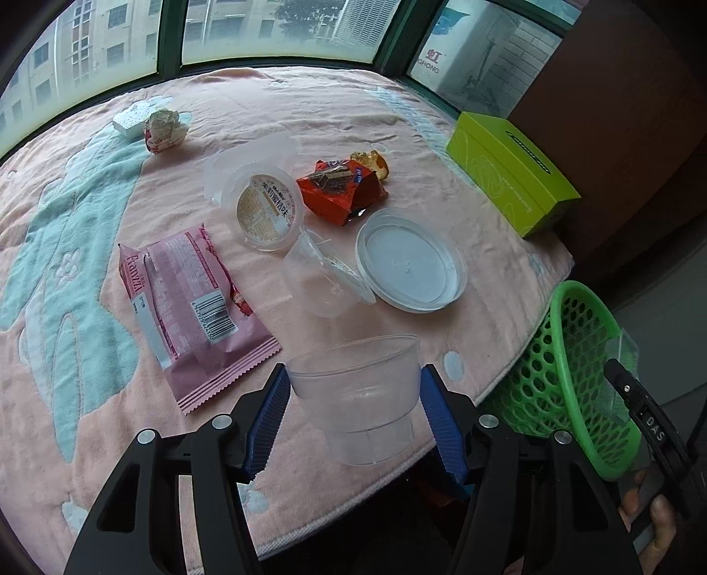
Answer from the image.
In this image, the depth of the pink cloth-covered table located at column 274, row 111 is roughly thirty-two centimetres.
With pixel column 223, row 386 set to zero depth, the labelled tub located at column 265, row 208 sits at five centimetres.
The camera sees the crumpled paper ball located at column 166, row 128 at a depth of nineteen centimetres.
The image puts the lime-green box located at column 513, row 173 at a depth of thirty-one centimetres.
The image puts the pink snack wrapper located at column 186, row 301 at a depth of fifteen centimetres.
As the crow flies, the crumpled paper ball located at column 166, row 128 to the pink cloth-covered table located at column 274, row 111 is eighteen centimetres.
